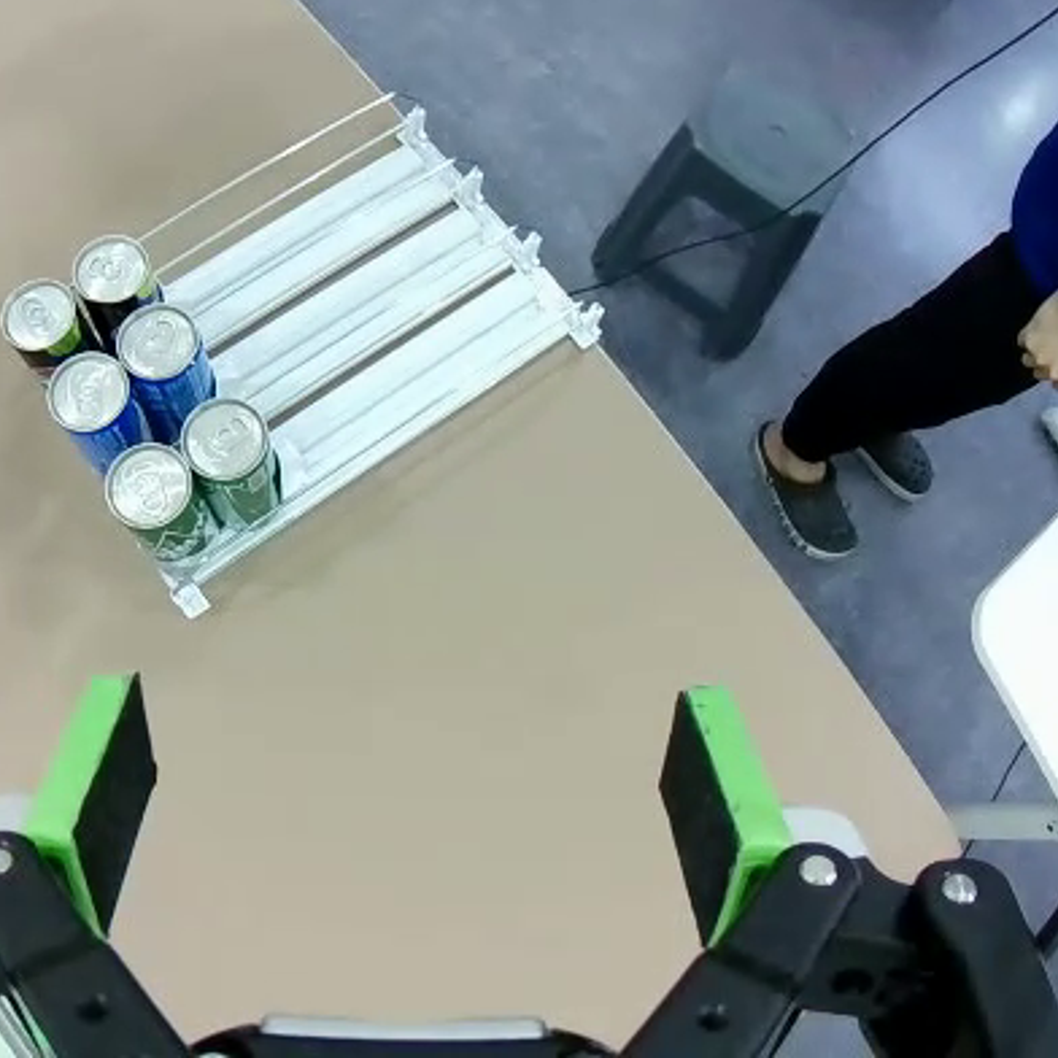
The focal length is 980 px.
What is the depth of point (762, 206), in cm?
135.7
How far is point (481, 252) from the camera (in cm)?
76.9
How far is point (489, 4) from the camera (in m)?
1.96
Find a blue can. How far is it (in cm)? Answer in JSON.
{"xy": [163, 354], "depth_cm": 58.3}
